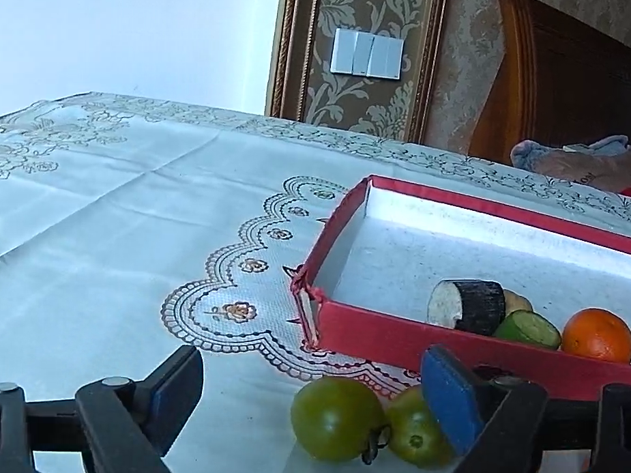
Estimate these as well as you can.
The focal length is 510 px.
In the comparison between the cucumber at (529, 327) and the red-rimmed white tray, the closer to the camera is the cucumber.
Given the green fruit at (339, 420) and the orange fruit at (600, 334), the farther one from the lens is the orange fruit.
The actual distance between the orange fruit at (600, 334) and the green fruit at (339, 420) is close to 15.2 cm.
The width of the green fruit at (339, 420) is 3.5 cm.
